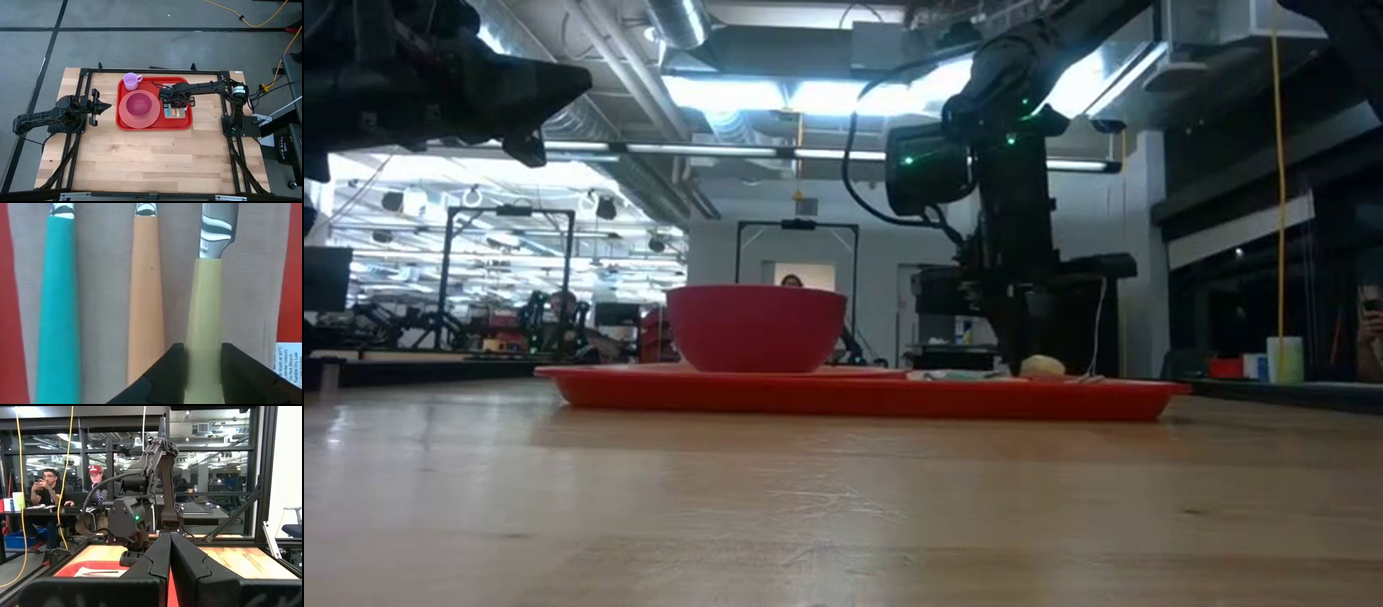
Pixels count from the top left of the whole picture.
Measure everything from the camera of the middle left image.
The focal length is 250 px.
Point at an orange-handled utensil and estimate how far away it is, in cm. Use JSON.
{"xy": [146, 290], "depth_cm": 11.1}
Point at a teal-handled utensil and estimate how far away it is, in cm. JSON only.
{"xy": [60, 297], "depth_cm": 10.7}
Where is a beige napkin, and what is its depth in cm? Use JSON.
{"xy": [103, 274], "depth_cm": 11.2}
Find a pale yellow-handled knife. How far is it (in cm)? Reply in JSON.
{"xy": [204, 282], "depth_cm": 10.8}
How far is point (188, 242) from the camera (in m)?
0.112
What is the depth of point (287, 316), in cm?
12.8
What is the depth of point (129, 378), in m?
0.119
